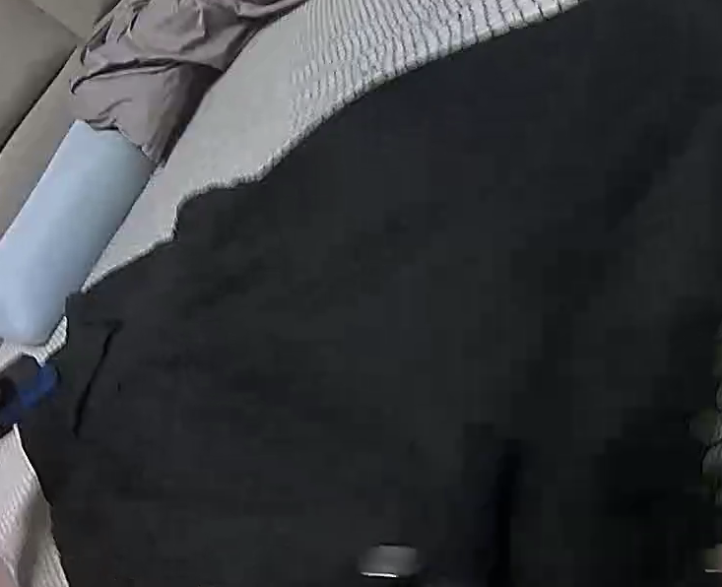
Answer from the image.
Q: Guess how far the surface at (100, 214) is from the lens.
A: approximately 81.5 cm
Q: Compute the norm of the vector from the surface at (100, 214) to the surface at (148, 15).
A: approximately 33.3 cm
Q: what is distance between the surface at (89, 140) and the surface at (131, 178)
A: approximately 10.3 cm
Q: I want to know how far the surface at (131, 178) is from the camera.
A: approximately 84.6 cm
